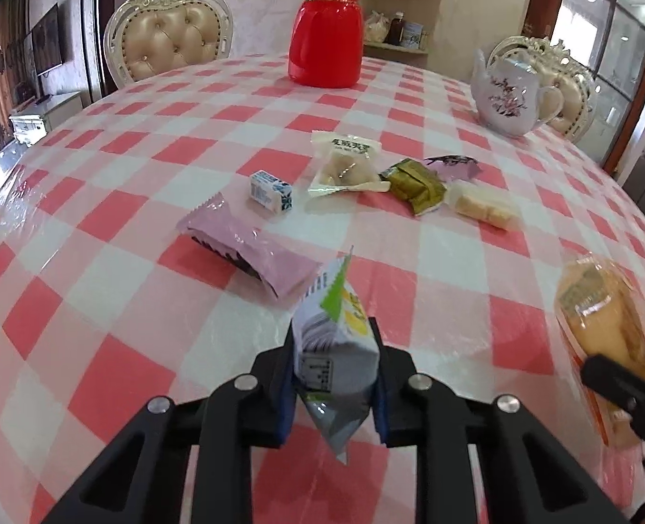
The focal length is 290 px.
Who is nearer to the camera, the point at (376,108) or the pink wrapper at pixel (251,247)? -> The pink wrapper at pixel (251,247).
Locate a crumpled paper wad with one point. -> No crumpled paper wad in view, so I can't say.
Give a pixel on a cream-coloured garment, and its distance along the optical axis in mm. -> I don't see any cream-coloured garment in this image.
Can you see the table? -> Yep.
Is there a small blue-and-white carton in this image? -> Yep.
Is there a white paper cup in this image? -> Nope.
